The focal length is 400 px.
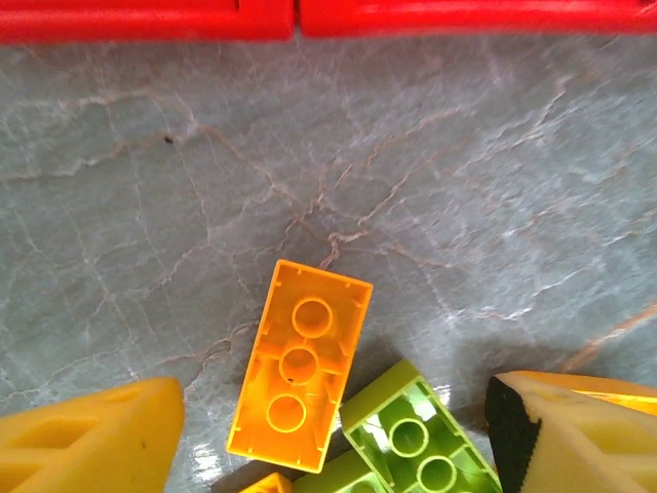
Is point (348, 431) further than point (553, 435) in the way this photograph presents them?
Yes

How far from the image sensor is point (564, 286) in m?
0.157

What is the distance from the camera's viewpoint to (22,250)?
0.144 meters

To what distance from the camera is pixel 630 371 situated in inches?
6.28

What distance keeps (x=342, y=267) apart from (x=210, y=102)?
77 mm

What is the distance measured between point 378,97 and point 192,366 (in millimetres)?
121

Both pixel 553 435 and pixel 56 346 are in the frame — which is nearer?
pixel 553 435

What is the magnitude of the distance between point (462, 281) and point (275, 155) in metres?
0.085

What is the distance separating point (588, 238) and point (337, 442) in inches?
4.94

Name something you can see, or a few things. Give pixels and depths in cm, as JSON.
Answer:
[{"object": "upside-down orange lego", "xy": [300, 368], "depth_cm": 13.2}]

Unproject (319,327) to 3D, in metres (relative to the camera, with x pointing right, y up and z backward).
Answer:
(-0.001, -0.026, -0.131)

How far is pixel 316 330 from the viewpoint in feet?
0.427

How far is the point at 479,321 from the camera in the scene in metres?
0.155

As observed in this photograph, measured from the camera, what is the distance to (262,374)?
5.23 inches

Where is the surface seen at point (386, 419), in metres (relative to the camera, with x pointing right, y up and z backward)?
(0.022, -0.059, -0.139)

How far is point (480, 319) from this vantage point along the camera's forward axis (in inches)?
6.11

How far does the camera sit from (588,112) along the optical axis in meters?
0.155
